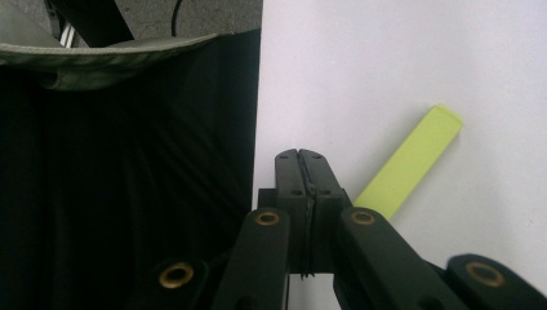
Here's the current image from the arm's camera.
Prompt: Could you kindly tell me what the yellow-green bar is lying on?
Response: The yellow-green bar is lying on a white surface.

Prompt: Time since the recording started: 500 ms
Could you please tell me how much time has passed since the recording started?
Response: 500 ms have passed since the recording started.

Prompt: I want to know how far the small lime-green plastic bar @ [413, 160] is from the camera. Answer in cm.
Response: 10.6

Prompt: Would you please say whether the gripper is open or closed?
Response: The gripper is closed.

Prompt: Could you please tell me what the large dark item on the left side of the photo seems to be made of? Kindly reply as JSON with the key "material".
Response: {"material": "fabric"}

